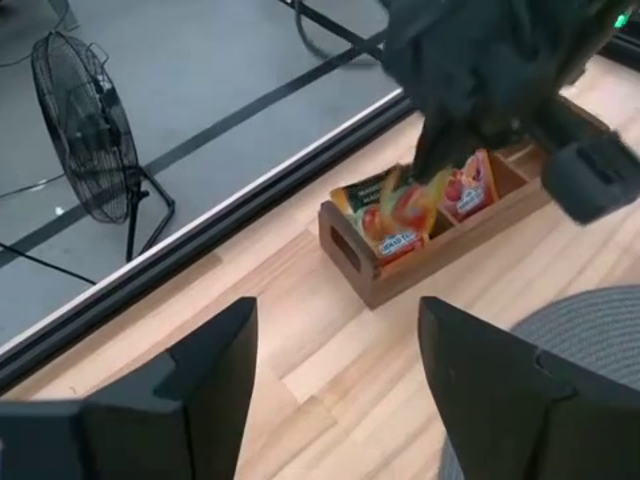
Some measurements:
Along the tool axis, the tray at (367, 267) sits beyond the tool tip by 18.7cm.
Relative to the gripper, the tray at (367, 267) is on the right.
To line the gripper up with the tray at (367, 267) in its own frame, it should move 3.6cm to the right and 6.5cm down.
